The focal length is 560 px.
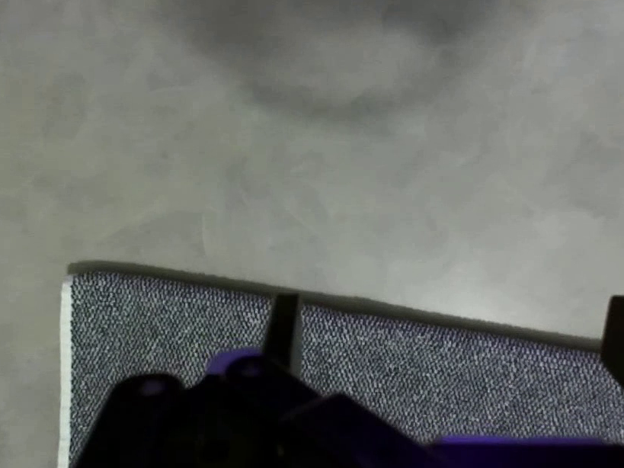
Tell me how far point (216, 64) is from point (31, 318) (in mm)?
233

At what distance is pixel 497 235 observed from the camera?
37.2 cm

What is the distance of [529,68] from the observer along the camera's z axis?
1.171ft

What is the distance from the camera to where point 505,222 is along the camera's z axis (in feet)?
1.216

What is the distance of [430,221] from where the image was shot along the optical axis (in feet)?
1.242

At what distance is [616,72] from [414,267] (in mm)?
182

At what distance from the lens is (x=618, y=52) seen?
1.139ft

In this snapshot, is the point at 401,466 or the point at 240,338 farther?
the point at 240,338

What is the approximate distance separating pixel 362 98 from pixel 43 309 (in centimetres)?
28.0

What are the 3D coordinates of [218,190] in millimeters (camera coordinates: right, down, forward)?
(-65, -30, 399)

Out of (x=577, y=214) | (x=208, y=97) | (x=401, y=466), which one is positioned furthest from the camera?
(x=208, y=97)

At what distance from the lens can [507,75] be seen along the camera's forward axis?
14.16 inches

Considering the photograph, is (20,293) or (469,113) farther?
(20,293)

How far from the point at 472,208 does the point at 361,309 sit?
4.09 inches

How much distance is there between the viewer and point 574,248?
1.199 feet

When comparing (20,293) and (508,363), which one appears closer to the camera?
(508,363)

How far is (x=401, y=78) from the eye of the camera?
0.370 m

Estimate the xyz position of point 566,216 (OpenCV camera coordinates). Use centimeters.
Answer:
(17.1, -1.2, 36.4)

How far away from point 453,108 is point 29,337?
35.1 cm

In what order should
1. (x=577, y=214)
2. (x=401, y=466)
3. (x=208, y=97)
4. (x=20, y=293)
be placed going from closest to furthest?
1. (x=401, y=466)
2. (x=577, y=214)
3. (x=208, y=97)
4. (x=20, y=293)

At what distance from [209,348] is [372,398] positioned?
120 mm

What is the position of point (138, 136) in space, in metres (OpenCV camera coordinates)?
(-0.121, -0.068, 0.404)

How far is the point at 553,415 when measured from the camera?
36.3cm
